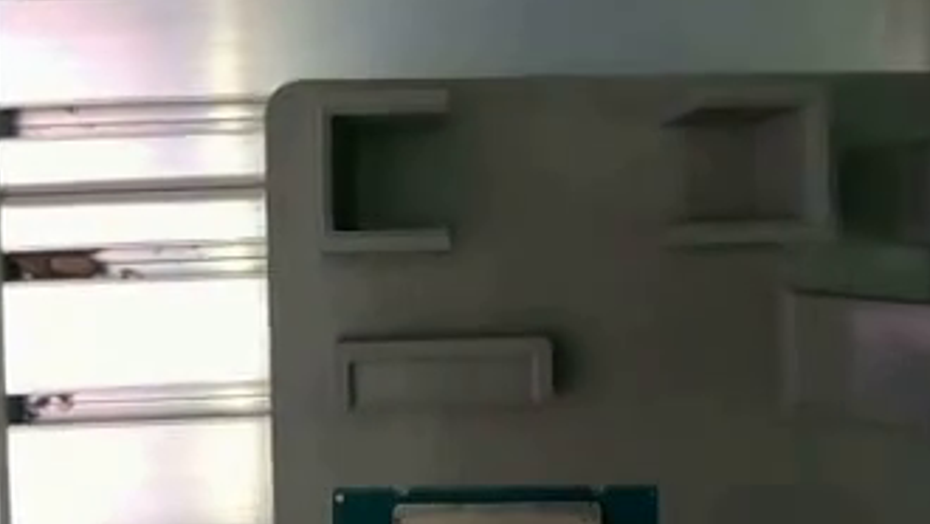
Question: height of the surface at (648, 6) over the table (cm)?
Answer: 0.0cm

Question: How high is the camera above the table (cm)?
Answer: 31.2cm

